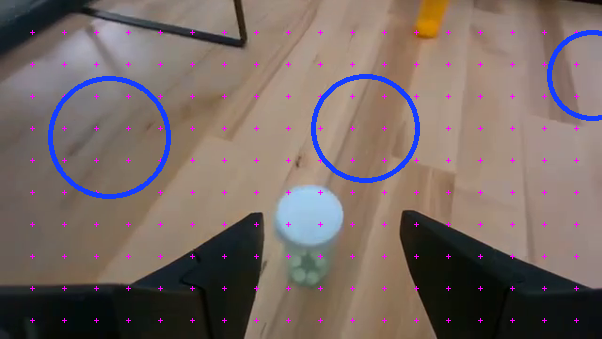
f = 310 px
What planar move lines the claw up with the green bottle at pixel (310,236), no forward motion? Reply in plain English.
Needs 0.8cm to the left and 0.7cm down to point at the green bottle at pixel (310,236).
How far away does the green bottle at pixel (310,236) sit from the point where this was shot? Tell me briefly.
Approximately 11.5cm.
